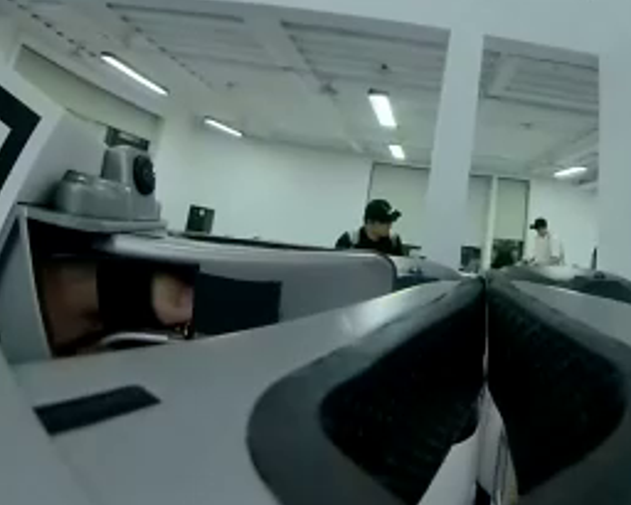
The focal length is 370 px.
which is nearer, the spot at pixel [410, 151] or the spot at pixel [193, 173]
the spot at pixel [410, 151]

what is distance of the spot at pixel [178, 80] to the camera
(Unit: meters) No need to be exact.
around 4.9 metres

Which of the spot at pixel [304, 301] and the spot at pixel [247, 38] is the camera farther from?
the spot at pixel [247, 38]

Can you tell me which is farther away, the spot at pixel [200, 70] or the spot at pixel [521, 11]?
the spot at pixel [200, 70]

